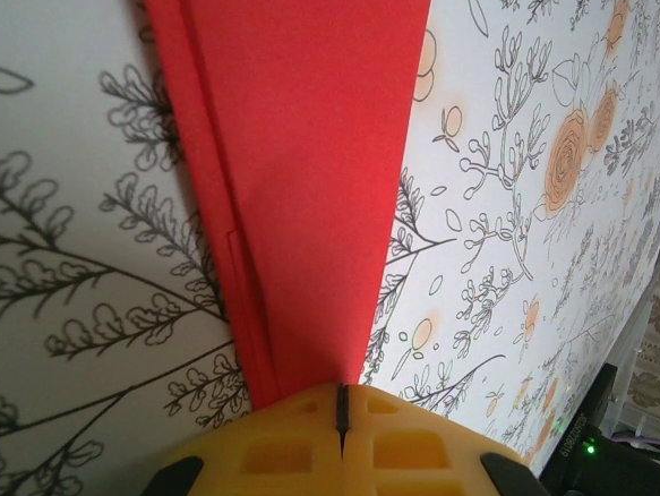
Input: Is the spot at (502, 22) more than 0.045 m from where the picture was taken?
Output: yes
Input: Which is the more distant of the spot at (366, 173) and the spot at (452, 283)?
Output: It would be the spot at (452, 283).
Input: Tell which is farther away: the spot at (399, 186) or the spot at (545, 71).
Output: The spot at (545, 71) is more distant.
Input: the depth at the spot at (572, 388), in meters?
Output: It's 0.317 m away.
